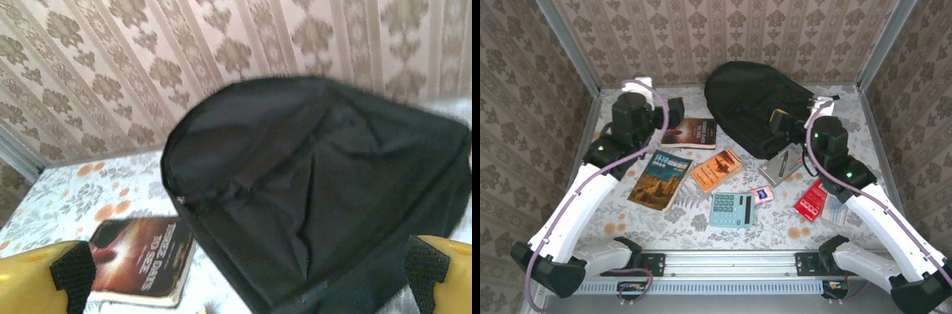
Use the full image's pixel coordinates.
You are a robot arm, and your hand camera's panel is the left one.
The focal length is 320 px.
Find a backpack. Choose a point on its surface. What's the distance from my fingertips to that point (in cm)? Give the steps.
Where the fingertips would meet: pixel (249, 253), depth ≈ 9.3 cm
Backpack: pixel (324, 190), depth ≈ 38.2 cm
Forward = object depth - fingertip depth = 38.2 - 9.3 = 28.9 cm
Right of the fingertips ≈ 9.4 cm
Down from the fingertips ≈ 3.5 cm
Straight-line distance = √(forward² + right² + down²) = √(28.9² + 9.4² + 3.5²) = 30.6 cm
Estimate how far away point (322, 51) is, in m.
0.547
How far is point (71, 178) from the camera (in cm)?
74.9
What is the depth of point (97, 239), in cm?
56.0
